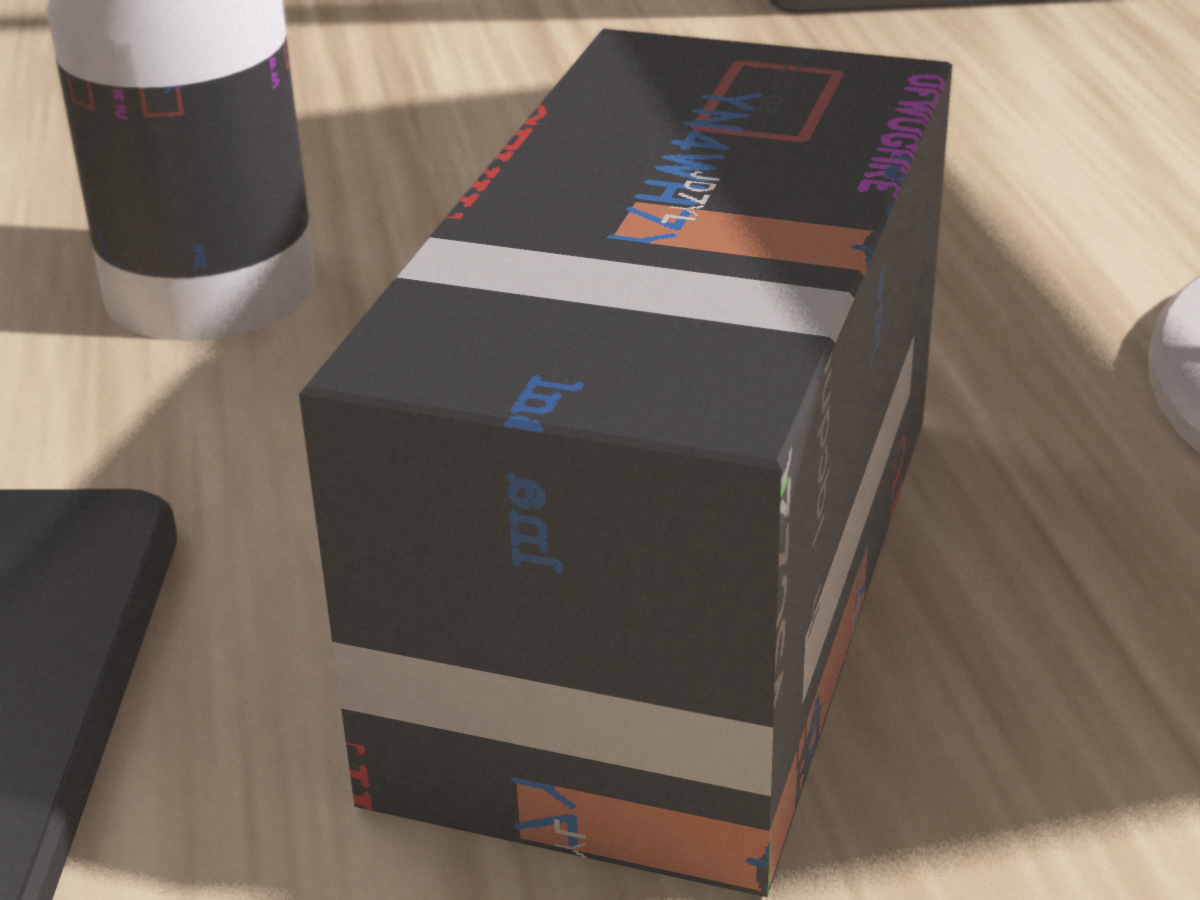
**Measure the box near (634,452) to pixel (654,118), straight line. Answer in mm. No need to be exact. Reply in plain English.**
Pixel (654,118) lies at a distance from the box near (634,452) of about 94 mm.

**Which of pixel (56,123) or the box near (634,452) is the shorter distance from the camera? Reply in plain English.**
Between pixel (56,123) and the box near (634,452), the one that comes first in depth is the box near (634,452).

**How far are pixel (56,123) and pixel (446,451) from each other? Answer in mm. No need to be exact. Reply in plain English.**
Pixel (56,123) and pixel (446,451) are 294 mm apart.

